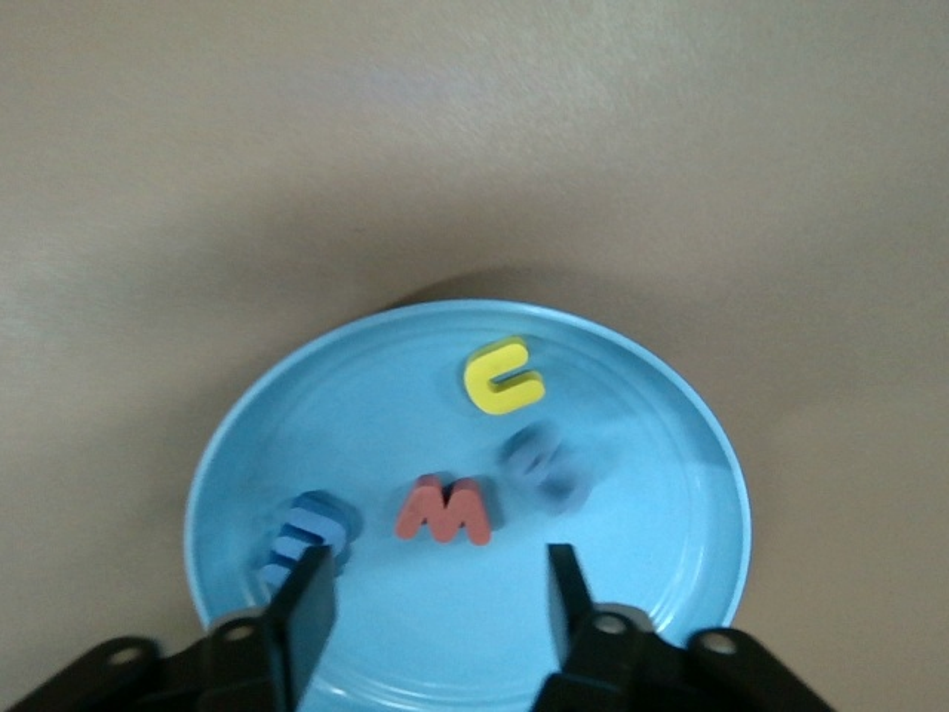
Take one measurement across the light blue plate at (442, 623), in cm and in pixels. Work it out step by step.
Real size ≈ 18.9 cm
Edges: (188, 507), (747, 503)
Size in the image = sqrt((747 - 188)^2 + (507 - 503)^2) = 559 px
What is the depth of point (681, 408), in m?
0.19
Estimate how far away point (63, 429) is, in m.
0.21
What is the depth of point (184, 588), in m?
0.23
